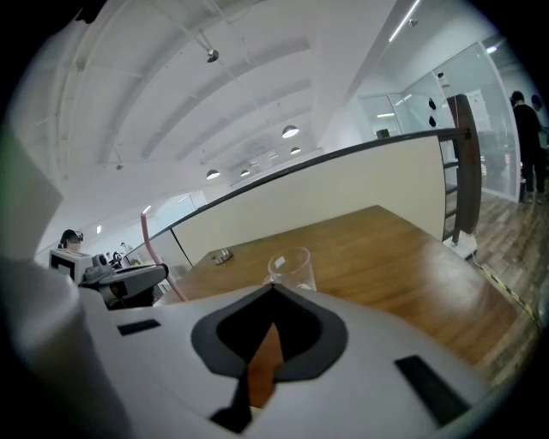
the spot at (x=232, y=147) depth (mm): 4320
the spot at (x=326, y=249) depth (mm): 376
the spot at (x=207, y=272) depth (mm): 534
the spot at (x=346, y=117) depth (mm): 2420
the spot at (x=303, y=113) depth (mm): 3825
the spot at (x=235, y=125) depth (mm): 3399
